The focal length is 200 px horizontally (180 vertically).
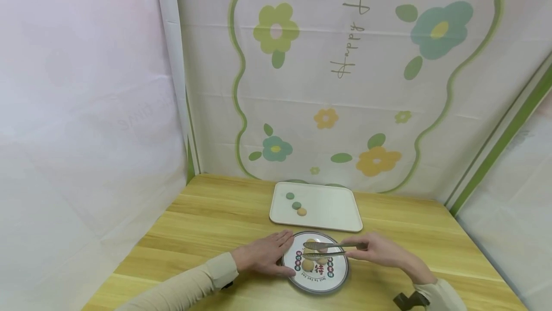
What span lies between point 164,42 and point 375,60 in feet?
1.975

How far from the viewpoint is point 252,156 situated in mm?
804

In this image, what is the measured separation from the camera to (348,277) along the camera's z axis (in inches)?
20.22

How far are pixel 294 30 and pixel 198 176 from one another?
0.700 metres

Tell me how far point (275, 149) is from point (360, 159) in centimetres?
32.3

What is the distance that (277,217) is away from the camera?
673 millimetres

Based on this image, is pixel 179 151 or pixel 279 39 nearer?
pixel 279 39

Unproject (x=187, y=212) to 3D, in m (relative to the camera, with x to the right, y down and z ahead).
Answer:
(-0.304, 0.217, 0.685)

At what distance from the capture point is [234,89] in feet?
2.199

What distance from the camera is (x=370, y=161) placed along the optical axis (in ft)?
2.447

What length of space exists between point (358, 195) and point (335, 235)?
283 mm

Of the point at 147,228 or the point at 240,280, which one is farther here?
the point at 147,228

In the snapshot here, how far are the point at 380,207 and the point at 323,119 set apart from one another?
46.9cm

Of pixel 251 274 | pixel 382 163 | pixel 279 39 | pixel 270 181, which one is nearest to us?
pixel 251 274

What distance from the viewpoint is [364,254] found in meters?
0.442

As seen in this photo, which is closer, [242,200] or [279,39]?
[279,39]

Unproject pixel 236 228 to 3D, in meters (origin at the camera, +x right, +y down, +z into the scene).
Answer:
(-0.126, 0.254, 0.630)

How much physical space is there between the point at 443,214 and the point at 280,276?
673 mm

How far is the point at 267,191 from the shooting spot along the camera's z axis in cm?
79.2

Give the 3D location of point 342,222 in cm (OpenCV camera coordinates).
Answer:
(22.1, 24.5, 66.5)

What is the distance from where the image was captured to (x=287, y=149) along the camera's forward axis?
2.532 ft

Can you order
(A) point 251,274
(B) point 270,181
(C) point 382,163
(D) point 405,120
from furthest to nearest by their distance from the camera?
(B) point 270,181
(C) point 382,163
(D) point 405,120
(A) point 251,274

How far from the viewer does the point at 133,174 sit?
497mm
